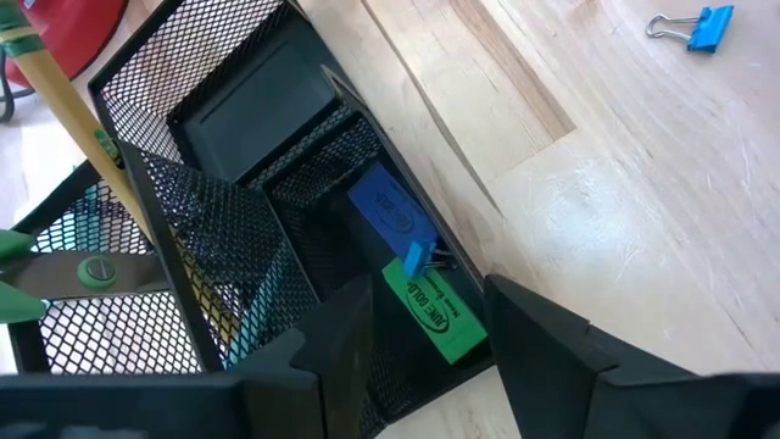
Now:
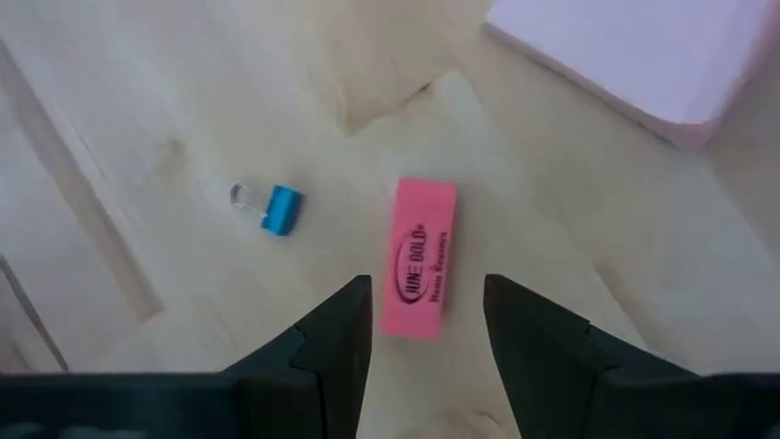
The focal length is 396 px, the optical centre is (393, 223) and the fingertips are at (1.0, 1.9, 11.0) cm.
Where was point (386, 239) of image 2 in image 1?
out of view
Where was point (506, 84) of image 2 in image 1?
out of view
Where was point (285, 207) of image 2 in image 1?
[724, 20]
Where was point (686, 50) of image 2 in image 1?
out of view
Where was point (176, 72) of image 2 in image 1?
out of view
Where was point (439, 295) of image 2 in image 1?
out of view
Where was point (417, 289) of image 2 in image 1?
out of view
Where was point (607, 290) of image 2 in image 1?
out of view
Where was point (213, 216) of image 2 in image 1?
[628, 48]
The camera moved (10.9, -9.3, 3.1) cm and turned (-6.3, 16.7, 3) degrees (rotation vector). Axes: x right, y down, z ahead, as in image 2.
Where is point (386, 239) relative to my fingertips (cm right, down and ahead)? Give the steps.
Match in image 1: out of view, so can't triangulate
Depth by eye ≈ 13.7 cm
Right of the camera = (x - centre x) * depth / focal length = (386 - 393) * 13.7 / 396 = -0.2 cm
Down from the camera = (y - centre y) * depth / focal length = (239 - 223) * 13.7 / 396 = 0.6 cm
Offset = (right, down, depth) - fingertips = (-0.2, 0.6, 13.7) - (1.0, 1.9, 11.0) = (-1.2, -1.3, 2.7) cm
Between the fingers? no
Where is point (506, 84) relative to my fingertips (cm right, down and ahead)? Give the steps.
Match in image 1: out of view, so can't triangulate
Depth by eye ≈ 13.3 cm
Right of the camera = (x - centre x) * depth / focal length = (506 - 393) * 13.3 / 396 = 3.8 cm
Down from the camera = (y - centre y) * depth / focal length = (84 - 223) * 13.3 / 396 = -4.7 cm
Offset = (right, down, depth) - fingertips = (3.8, -4.7, 13.3) - (1.0, 1.9, 11.0) = (2.8, -6.6, 2.3) cm
Between the fingers? no
